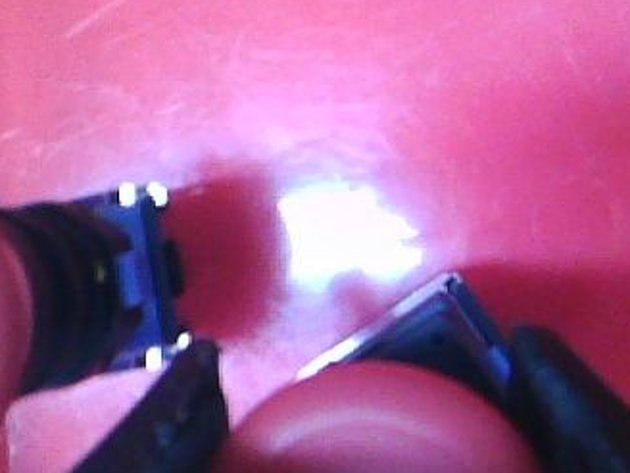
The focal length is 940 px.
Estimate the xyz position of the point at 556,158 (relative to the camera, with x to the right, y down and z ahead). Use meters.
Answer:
(0.044, -0.014, 0.169)

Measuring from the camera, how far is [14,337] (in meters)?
0.11

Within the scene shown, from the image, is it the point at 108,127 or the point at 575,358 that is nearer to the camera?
the point at 575,358

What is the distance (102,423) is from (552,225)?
92 mm

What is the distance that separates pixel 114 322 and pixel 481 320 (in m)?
0.06

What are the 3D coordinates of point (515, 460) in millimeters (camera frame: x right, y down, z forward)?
(19, 21, 92)

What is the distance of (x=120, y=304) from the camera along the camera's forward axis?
0.15m

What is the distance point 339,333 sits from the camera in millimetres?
176

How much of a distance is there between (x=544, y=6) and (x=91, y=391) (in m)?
0.11

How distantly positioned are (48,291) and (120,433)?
41 millimetres

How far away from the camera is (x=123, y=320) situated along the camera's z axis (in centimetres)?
15.2

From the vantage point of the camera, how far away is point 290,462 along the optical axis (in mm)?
94

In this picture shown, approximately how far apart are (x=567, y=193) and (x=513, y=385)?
0.212ft

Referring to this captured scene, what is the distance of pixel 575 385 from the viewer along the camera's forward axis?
0.324ft

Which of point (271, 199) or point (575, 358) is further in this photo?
point (271, 199)

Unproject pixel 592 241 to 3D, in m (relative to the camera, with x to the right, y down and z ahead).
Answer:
(0.050, 0.001, 0.168)

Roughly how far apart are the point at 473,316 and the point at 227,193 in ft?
0.17

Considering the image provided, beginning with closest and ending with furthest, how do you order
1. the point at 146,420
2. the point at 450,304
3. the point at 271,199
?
the point at 146,420 → the point at 450,304 → the point at 271,199

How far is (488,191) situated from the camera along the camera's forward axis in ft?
0.56

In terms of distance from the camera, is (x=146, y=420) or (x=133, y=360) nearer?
(x=146, y=420)

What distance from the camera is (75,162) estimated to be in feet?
0.61

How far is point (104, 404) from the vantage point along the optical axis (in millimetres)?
185

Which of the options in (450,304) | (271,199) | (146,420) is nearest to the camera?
(146,420)
